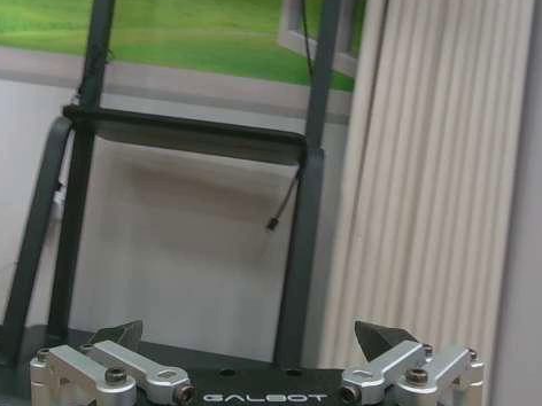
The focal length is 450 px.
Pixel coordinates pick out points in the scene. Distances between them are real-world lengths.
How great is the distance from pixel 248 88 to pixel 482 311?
753 mm

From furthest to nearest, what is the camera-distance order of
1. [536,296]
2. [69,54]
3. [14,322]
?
[69,54] > [536,296] > [14,322]

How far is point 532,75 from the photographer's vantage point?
107.7cm

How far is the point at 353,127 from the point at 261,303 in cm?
48.2

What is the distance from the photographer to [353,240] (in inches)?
39.88

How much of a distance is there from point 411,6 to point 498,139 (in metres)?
0.35

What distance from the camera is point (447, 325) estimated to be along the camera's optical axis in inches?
39.52

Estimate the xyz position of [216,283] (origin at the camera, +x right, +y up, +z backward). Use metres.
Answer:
(-0.140, -0.207, -1.133)

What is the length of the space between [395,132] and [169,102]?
553mm

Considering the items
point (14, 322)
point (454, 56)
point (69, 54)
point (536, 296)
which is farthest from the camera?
point (69, 54)

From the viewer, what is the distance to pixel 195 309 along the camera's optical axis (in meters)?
1.13

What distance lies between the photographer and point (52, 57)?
1.13 metres

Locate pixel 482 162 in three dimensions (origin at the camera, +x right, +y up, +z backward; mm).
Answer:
(457, 87, -1029)

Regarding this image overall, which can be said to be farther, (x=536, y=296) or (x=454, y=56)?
(x=454, y=56)

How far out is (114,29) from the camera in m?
1.14

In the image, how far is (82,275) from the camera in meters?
1.11

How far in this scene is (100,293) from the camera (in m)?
1.11

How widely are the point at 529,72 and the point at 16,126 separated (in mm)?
1239

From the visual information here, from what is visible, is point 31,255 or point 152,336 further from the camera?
point 152,336

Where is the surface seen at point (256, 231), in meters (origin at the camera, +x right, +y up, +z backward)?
(-0.039, -0.073, -1.146)

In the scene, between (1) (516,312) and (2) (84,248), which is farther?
(2) (84,248)

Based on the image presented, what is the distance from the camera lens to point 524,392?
933mm

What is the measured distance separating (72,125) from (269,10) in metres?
0.58
